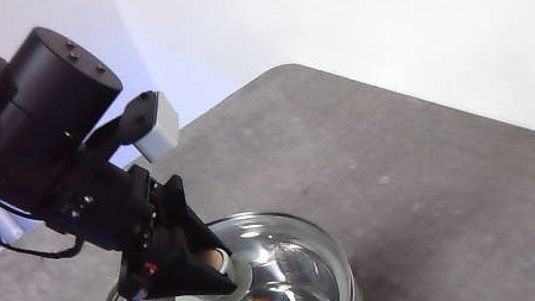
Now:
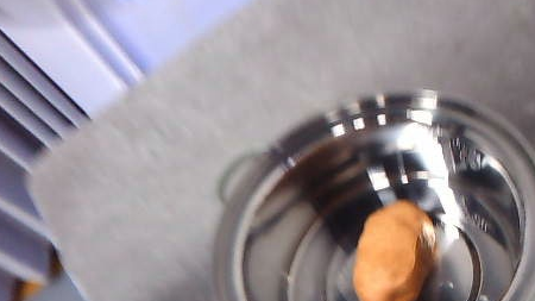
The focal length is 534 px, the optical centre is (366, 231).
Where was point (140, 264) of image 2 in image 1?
out of view
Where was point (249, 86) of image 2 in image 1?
hidden
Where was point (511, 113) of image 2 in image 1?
[345, 236]
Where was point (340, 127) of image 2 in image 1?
hidden
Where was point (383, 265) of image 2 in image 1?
out of view
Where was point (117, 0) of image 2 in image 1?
hidden
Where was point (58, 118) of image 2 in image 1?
out of view
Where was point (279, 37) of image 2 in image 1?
hidden
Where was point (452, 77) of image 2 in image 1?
[301, 214]
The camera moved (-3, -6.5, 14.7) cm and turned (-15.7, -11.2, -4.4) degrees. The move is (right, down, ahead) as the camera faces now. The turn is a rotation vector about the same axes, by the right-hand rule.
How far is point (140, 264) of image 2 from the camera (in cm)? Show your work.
In image 1: out of view, so can't triangulate
Depth by eye ≈ 57.9 cm
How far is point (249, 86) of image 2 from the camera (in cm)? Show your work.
In image 1: hidden, so can't triangulate
Depth by eye ≈ 67.8 cm
